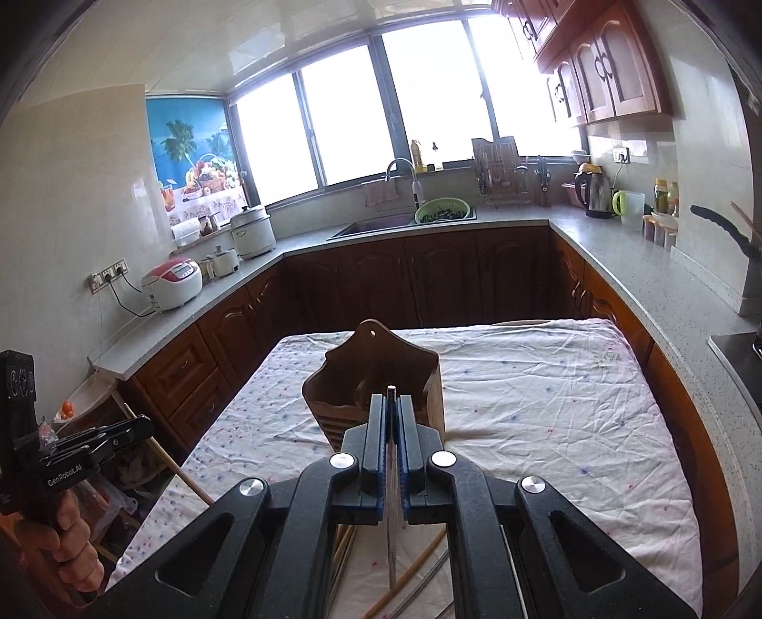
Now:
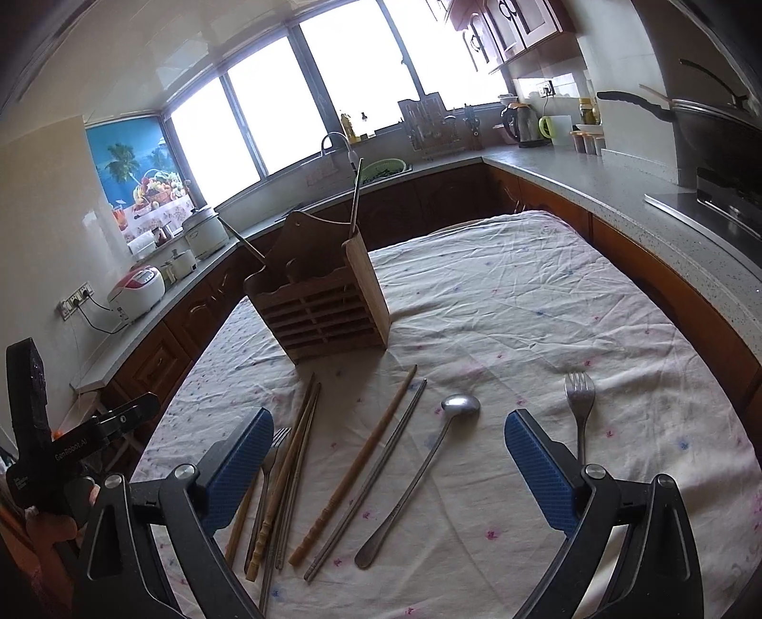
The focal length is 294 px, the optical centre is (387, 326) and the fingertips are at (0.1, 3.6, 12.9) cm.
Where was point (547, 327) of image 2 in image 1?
[586, 489]
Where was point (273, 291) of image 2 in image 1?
[336, 406]
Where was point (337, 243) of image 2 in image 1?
[412, 373]
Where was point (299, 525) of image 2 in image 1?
out of view
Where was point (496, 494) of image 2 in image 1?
out of view
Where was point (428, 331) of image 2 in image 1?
[480, 466]
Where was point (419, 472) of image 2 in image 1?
[448, 606]
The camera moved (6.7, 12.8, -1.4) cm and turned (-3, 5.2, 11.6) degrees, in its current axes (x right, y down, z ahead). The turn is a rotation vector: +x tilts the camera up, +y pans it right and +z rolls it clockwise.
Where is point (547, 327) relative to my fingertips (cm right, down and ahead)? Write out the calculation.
In image 1: (586, 489)
Lens distortion: too large to triangulate
Depth by eye: about 29.0 cm
Right of the camera: about 17.6 cm
Down from the camera: about 0.0 cm
From the fingertips = (right, down, depth) - fingertips = (17.6, 0.0, 29.0) - (0.1, 3.6, 12.9) = (17.5, -3.6, 16.1) cm
Between the fingers? no
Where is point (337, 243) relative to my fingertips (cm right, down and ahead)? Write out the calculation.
In image 1: (412, 373)
Lens distortion: small
Corrected for the turn = (412, 373) rotated by (3, -5.2, -11.6) degrees = (393, 354)
Parallax in y = 354 - 243 = 111 px
Pixels from centre = 354 - 326 = 28 px
Depth = (focal length * move down - pixels from centre * move ahead) / parallax = (294 * 12.8 - 28 * (-1.4)) / 111 = (3763.2 - (-39.2)) / 111 = 3802.4 / 111 = 34.3 cm
Right of the camera: about -6.0 cm
Down from the camera: about -10.2 cm
From the fingertips = (right, down, depth) - fingertips = (-6.0, -10.2, 34.3) - (0.1, 3.6, 12.9) = (-6.1, -13.8, 21.4) cm
Between the fingers? no
